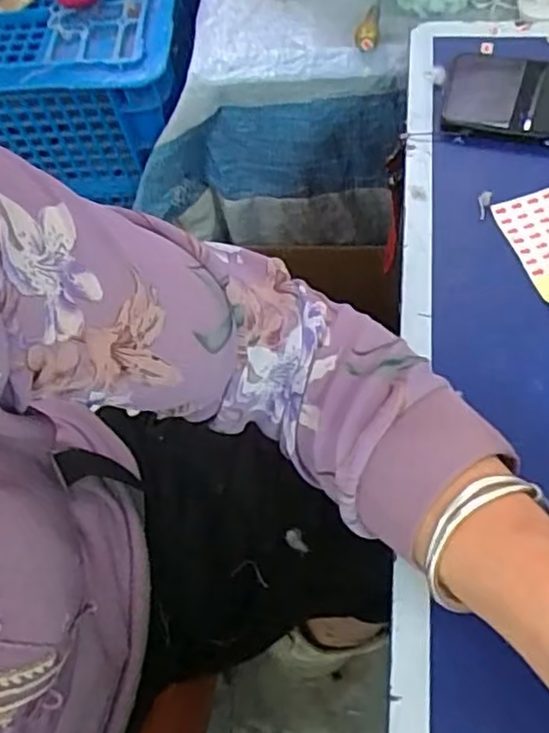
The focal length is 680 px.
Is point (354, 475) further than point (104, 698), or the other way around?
point (104, 698)

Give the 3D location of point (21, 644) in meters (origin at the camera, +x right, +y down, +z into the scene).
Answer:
(-0.109, 0.119, 0.311)

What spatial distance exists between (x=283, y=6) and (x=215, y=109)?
11.7 cm

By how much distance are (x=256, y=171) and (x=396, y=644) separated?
0.474 m

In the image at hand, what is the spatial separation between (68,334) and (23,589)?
0.114 metres

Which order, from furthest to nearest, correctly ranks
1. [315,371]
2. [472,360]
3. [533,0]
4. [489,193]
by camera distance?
1. [533,0]
2. [489,193]
3. [472,360]
4. [315,371]

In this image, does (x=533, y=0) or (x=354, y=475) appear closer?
(x=354, y=475)

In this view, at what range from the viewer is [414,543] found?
1.048 feet

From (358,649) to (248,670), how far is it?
16.7cm

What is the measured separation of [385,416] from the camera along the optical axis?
13.14 inches

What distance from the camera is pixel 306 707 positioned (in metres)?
0.827

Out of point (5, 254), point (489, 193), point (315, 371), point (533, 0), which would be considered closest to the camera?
point (5, 254)

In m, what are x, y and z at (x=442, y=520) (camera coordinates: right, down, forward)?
(0.075, 0.068, 0.305)

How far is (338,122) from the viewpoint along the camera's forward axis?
0.604 m

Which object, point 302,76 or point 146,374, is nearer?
point 146,374

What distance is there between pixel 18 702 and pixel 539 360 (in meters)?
0.322

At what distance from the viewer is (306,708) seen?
826 millimetres

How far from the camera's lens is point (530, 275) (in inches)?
16.91

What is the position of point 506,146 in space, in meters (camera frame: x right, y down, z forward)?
(0.170, -0.161, 0.477)

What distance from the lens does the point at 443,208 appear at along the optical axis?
457 millimetres

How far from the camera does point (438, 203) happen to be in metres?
0.462

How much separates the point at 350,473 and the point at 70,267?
16.3 cm

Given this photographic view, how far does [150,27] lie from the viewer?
62.1 centimetres
